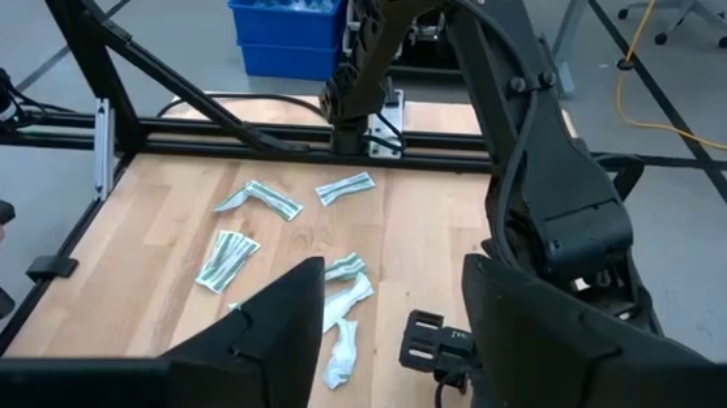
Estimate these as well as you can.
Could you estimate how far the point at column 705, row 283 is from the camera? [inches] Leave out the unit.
60.3
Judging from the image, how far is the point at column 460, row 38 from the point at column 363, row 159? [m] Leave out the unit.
0.404
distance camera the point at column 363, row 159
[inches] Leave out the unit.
26.6
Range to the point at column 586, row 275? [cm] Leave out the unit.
25.7
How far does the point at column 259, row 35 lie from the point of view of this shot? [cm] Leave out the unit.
221.8
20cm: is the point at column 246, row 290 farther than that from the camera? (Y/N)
Y
